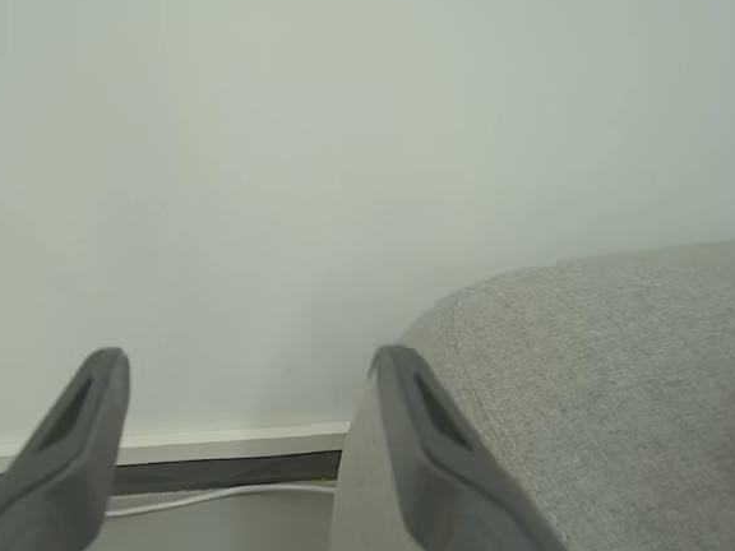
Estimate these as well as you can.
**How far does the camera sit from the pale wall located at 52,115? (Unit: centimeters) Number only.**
34.8

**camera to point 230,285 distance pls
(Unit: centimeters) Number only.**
44.0

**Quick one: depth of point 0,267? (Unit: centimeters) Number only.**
39.0

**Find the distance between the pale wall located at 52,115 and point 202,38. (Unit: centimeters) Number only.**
9.8

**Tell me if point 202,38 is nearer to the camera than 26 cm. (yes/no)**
no

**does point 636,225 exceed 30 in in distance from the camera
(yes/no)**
no

